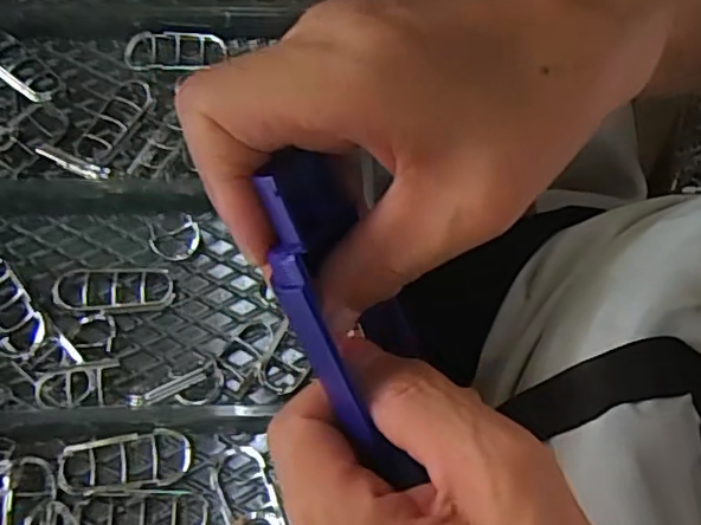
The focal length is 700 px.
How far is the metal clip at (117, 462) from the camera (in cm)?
28.9
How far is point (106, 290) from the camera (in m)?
0.316
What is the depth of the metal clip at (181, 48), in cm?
37.0
